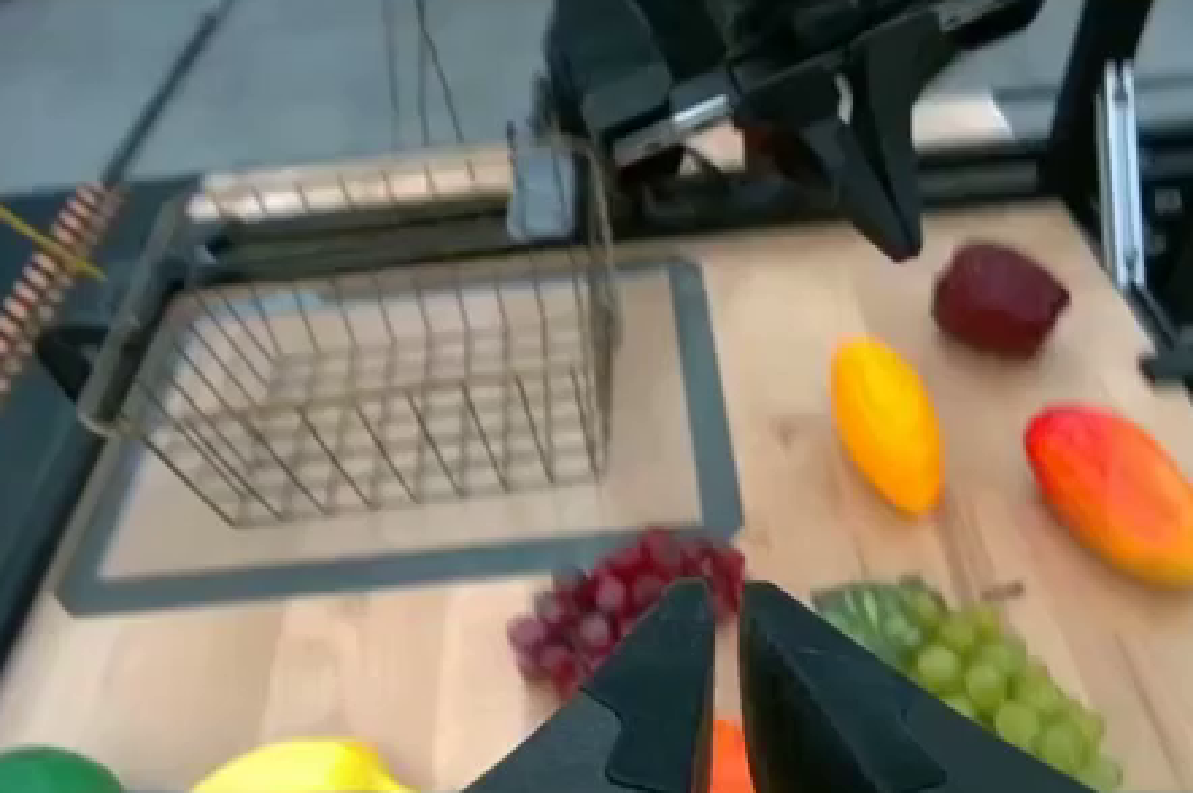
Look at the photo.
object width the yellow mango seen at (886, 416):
2.1 in
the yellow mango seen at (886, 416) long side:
4.3 in
